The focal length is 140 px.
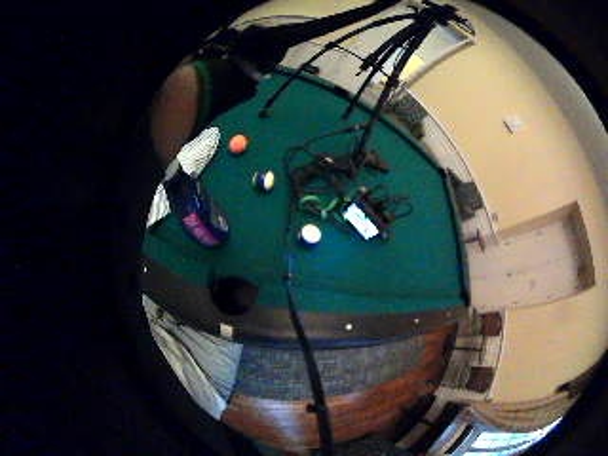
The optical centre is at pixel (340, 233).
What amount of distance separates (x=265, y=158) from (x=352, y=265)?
1.483ft

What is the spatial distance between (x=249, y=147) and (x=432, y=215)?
37.88 inches

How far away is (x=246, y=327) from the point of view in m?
0.237

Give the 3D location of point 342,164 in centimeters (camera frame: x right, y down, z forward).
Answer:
(1.0, -26.1, 51.3)

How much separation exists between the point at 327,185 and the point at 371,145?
430 mm

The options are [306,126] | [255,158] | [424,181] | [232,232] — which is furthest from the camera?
[424,181]

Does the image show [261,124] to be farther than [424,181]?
No

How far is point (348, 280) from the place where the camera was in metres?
0.419

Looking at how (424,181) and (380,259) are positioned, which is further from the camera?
(424,181)

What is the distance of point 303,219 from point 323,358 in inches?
56.26

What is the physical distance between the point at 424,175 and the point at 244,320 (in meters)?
1.209

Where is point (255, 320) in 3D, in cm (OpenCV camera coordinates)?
(-18.5, 19.1, 25.4)

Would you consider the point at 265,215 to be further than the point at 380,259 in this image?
No

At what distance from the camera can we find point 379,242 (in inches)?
20.33

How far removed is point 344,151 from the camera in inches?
22.67

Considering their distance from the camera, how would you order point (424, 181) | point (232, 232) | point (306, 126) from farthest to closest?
point (424, 181), point (306, 126), point (232, 232)

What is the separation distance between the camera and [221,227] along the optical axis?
25.7 centimetres

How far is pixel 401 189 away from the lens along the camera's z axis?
690mm

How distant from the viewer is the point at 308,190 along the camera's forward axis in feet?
1.470

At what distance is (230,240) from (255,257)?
79mm

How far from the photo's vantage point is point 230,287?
25.9 cm

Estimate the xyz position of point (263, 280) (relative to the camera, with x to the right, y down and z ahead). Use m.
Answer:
(-0.185, 0.113, 0.311)

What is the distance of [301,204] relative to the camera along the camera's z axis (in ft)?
1.257
